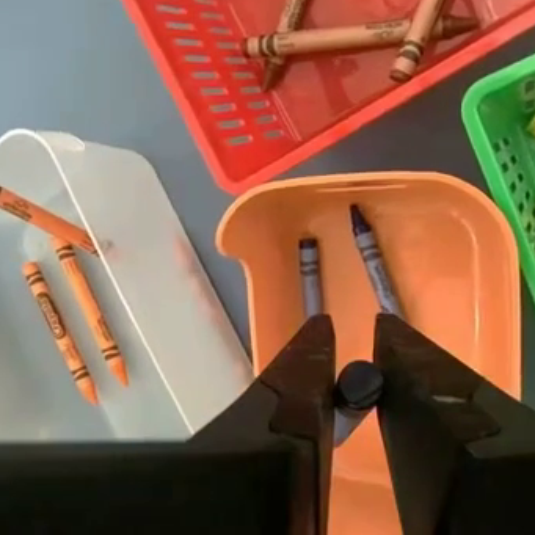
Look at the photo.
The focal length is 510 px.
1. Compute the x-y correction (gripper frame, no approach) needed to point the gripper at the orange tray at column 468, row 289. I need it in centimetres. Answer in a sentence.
You'd move 5.6 cm right and 3.2 cm down.
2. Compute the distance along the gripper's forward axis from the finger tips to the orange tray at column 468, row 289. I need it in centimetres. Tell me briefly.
About 9.6 cm along the axis.
